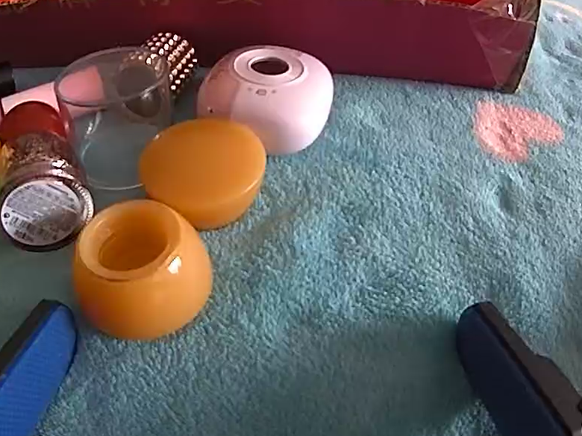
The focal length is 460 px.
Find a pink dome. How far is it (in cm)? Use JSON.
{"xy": [266, 97], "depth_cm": 14.6}
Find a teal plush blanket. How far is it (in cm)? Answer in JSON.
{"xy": [414, 226], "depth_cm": 13.3}
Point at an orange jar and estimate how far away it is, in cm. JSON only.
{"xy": [142, 269], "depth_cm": 9.9}
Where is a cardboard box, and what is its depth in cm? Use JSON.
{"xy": [191, 19], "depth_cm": 17.4}
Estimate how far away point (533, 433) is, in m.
0.06
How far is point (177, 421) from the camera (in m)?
0.09
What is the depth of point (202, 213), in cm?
12.2
